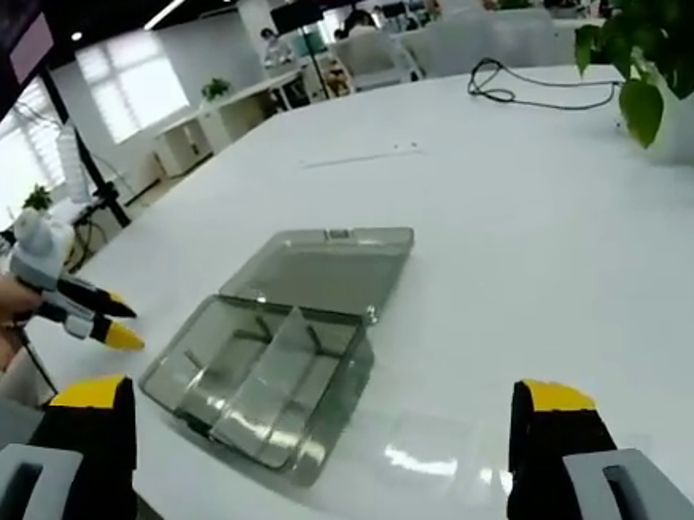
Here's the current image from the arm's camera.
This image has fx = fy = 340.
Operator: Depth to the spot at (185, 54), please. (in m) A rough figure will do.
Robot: 4.4 meters
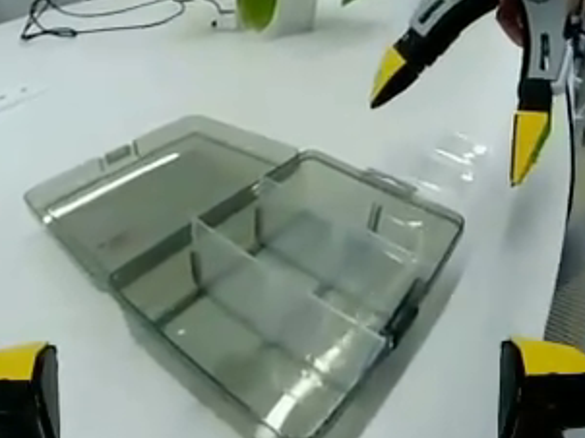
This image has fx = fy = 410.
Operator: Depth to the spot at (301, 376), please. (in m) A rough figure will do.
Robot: 0.2 meters
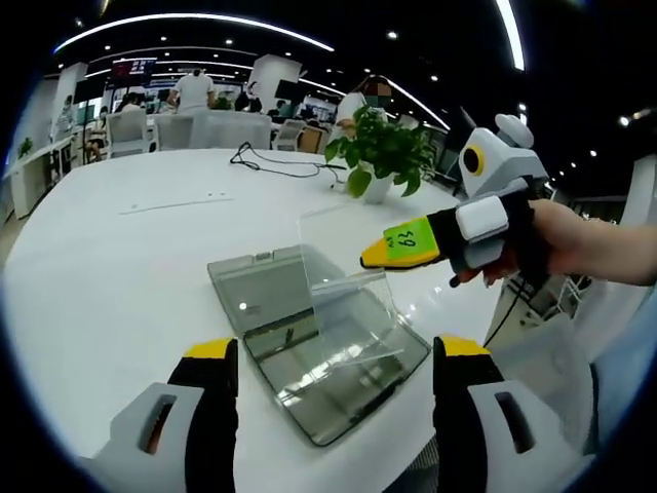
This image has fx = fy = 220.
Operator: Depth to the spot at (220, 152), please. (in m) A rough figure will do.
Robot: 0.8 meters
